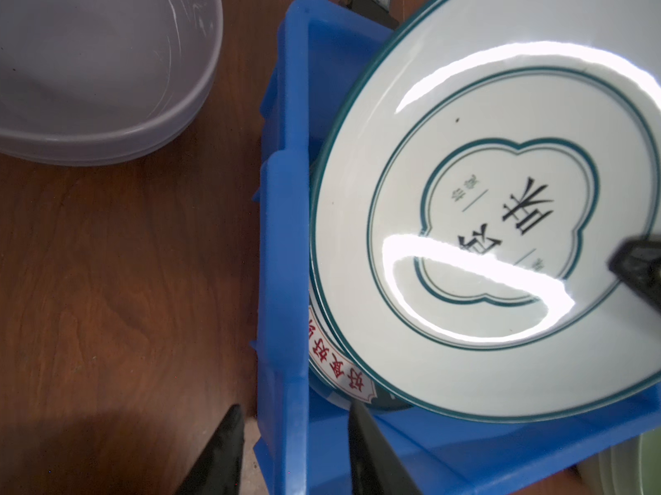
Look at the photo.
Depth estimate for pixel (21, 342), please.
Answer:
Estimated at 13.5 centimeters.
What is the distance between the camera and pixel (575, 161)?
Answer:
It's 15.7 centimeters away.
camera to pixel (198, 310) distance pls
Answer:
About 18.3 centimeters from the camera.
